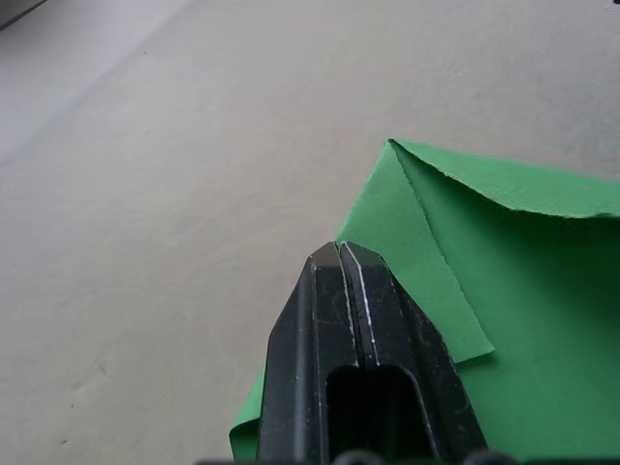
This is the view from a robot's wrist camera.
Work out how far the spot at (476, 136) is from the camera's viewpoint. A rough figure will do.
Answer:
13 cm, roughly.
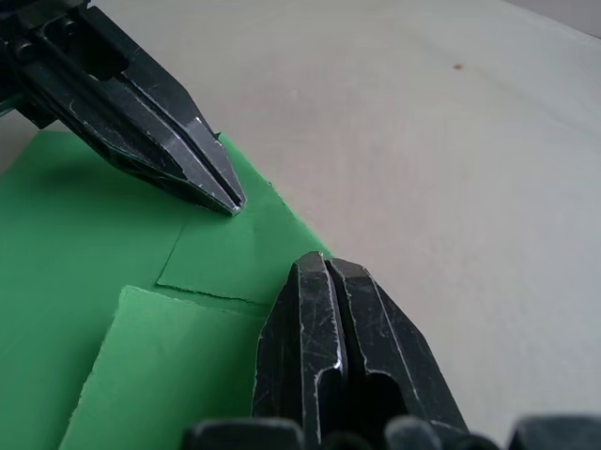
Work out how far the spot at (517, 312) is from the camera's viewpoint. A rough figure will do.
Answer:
10 cm, roughly.
